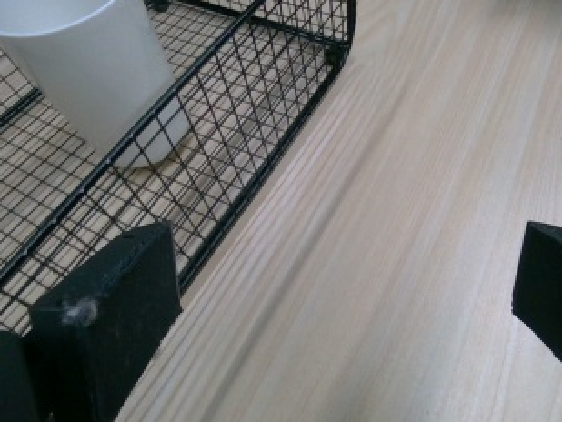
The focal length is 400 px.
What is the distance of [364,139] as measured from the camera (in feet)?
0.874

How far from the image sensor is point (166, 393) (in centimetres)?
19.9

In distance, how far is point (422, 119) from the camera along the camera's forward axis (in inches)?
10.60

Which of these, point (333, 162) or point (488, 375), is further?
point (333, 162)

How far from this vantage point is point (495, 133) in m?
0.255

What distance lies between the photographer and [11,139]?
0.986 ft

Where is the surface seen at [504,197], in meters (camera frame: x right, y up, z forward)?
(0.136, 0.008, 0.229)

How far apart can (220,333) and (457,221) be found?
5.85 inches

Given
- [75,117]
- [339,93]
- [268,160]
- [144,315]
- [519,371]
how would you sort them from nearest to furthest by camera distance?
[144,315]
[519,371]
[75,117]
[268,160]
[339,93]

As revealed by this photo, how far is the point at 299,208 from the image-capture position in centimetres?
24.5

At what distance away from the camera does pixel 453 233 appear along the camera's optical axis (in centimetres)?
22.2

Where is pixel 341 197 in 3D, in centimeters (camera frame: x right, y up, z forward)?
(3.8, 0.9, 24.5)

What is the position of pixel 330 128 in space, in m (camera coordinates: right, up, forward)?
(0.035, 0.058, 0.275)

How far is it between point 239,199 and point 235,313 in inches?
2.69

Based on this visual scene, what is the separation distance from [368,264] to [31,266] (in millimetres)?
198

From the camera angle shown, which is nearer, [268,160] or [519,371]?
[519,371]

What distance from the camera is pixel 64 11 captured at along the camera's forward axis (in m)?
0.229

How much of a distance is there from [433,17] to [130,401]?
0.352 meters

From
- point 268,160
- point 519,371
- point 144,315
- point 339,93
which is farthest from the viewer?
point 339,93

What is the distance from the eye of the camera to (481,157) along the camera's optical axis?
0.246 metres

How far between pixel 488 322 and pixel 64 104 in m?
0.245

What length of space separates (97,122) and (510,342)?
244mm

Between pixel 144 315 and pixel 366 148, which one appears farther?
pixel 366 148
